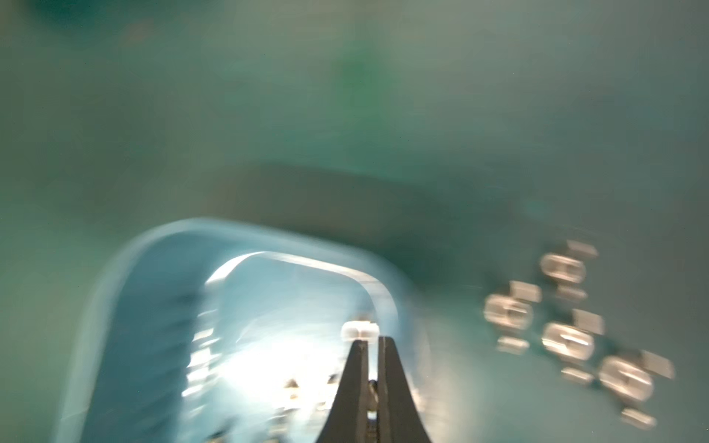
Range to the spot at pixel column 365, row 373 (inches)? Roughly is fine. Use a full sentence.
The distance from the camera to the spot at pixel column 365, row 373 is 3 in.
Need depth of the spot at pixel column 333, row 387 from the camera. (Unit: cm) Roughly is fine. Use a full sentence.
The spot at pixel column 333, row 387 lies at roughly 17 cm from the camera.
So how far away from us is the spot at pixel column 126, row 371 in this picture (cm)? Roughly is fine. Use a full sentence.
From the lens, the spot at pixel column 126, row 371 is about 14 cm away.
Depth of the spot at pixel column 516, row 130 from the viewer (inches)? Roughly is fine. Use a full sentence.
The camera sees the spot at pixel column 516, row 130 at a depth of 7 in.
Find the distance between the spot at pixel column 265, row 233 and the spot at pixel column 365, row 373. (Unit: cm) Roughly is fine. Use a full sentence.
The Euclidean distance from the spot at pixel column 265, row 233 to the spot at pixel column 365, row 373 measures 14 cm.
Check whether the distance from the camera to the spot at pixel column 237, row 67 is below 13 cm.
no
